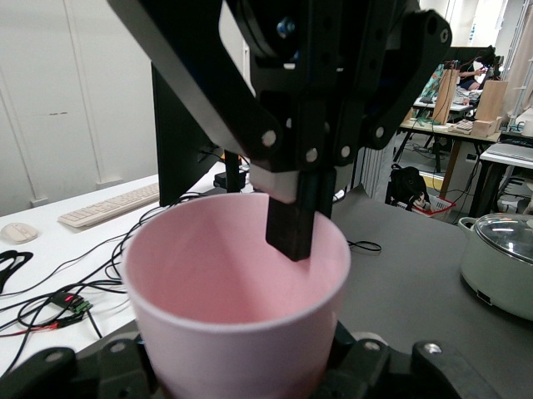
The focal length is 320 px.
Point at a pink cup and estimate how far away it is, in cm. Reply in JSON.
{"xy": [217, 273], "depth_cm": 15.4}
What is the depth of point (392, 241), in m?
0.918
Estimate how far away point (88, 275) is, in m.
0.753
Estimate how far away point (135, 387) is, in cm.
8.5
